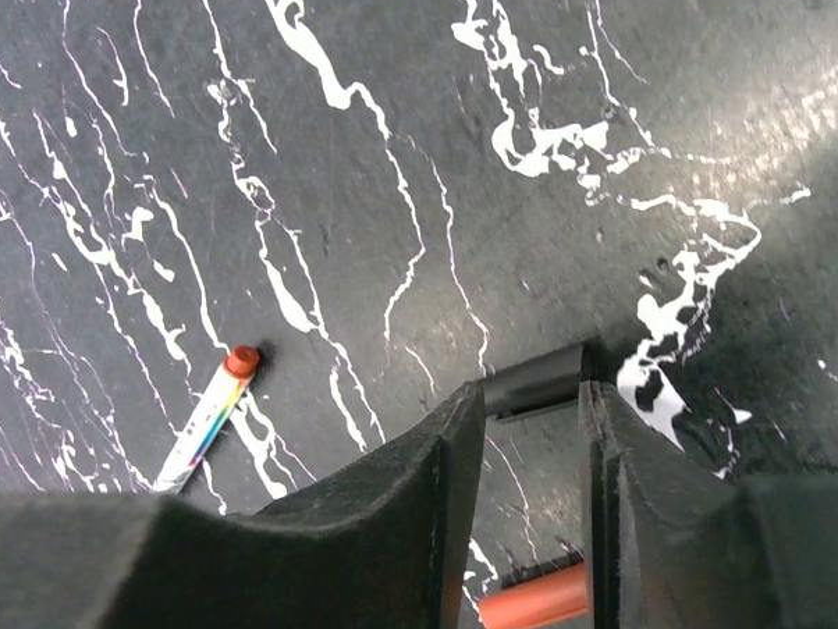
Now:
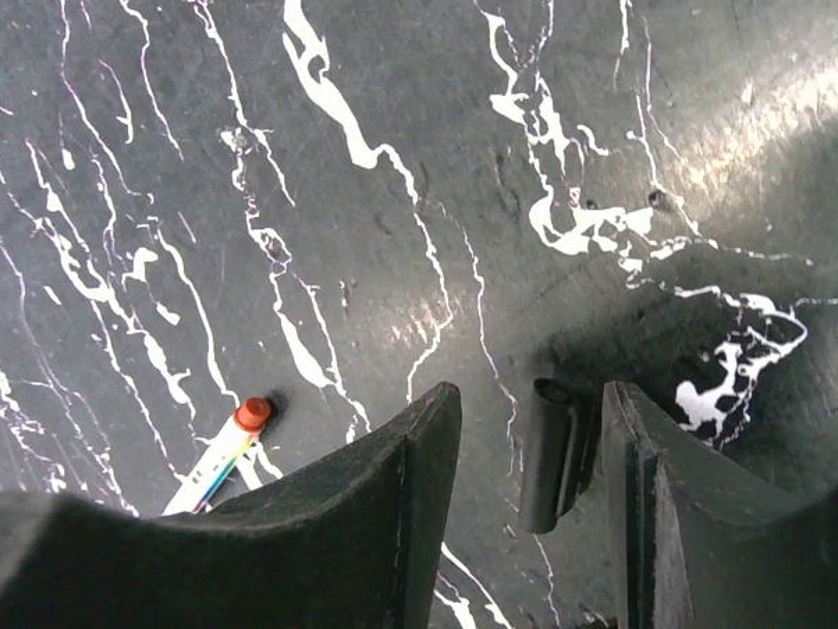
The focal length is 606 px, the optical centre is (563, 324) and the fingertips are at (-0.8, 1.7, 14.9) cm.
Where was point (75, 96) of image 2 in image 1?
[76, 64]
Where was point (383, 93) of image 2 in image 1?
[354, 33]
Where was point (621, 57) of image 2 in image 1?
out of view
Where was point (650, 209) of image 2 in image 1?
[605, 123]
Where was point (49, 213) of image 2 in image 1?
[55, 181]
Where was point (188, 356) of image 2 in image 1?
[183, 312]
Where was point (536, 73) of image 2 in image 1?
out of view
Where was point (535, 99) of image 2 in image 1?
[493, 24]
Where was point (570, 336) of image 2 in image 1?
[534, 258]
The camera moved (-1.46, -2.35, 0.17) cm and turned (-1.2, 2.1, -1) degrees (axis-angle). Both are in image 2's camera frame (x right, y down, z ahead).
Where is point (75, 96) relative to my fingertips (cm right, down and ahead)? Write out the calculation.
In image 1: (76, 64)
Lens distortion: small
With the camera's turn undone = (76, 64) rotated by (1.2, -2.1, 1) degrees = (38, 31)
Parallax in y = 31 - 96 = -65 px
Pixels from centre = 31 - 324 = -293 px
Depth = (focal length · move down - pixels from centre · move ahead) / parallax = (606 · (-2.35) - (-293) · 0.17) / (-65) = (-1424.1 - (-49.81)) / (-65) = -1374.29 / (-65) = 21.1 cm
Right of the camera ≈ -17.2 cm
Down from the camera ≈ -8.1 cm
Offset = (right, down, depth) - fingertips = (-17.2, -8.1, 21.1) - (-0.8, 1.7, 14.9) = (-16.4, -9.8, 6.2) cm
Between the fingers? no
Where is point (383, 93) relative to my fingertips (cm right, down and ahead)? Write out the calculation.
In image 1: (354, 33)
Lens distortion: small
With the camera's turn undone = (354, 33) rotated by (1.2, -2.1, 1) degrees = (332, 9)
Parallax in y = 9 - 93 = -84 px
Pixels from centre = 9 - 324 = -315 px
Depth = (focal length · move down - pixels from centre · move ahead) / parallax = (606 · (-2.35) - (-315) · 0.17) / (-84) = (-1424.1 - (-53.55)) / (-84) = -1370.55 / (-84) = 16.3 cm
Right of the camera = (x - centre x) · depth / focal length = (383 - 563) · 16.3 / 606 = -4.8 cm
Down from the camera = (y - centre y) · depth / focal length = (93 - 324) · 16.3 / 606 = -6.2 cm
Offset = (right, down, depth) - fingertips = (-4.8, -6.2, 16.3) - (-0.8, 1.7, 14.9) = (-4.0, -7.9, 1.4) cm
Between the fingers? no
